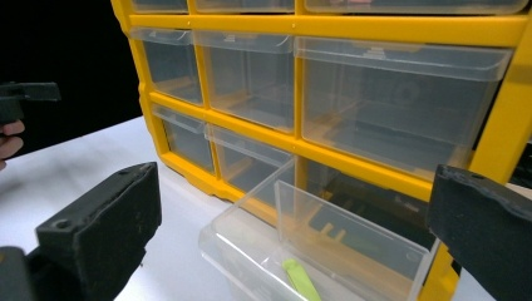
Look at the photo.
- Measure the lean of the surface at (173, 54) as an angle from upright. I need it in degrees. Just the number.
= 2
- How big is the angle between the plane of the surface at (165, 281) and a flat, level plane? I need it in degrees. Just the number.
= 0
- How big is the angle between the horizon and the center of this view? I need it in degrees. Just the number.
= 30
